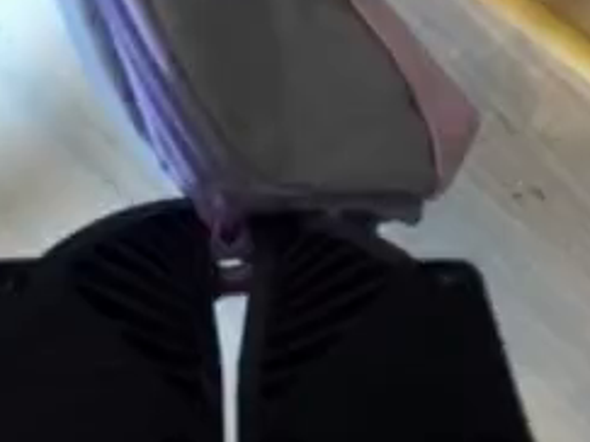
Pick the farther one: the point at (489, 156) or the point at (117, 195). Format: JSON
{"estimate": "point at (117, 195)"}
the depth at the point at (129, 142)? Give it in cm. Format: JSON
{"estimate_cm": 37.5}
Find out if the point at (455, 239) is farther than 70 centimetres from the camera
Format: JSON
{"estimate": false}
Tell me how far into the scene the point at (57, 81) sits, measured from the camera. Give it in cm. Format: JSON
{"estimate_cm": 38.2}
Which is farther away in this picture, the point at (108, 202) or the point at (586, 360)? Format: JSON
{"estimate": "point at (108, 202)"}
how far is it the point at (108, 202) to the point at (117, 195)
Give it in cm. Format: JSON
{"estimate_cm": 0.7}
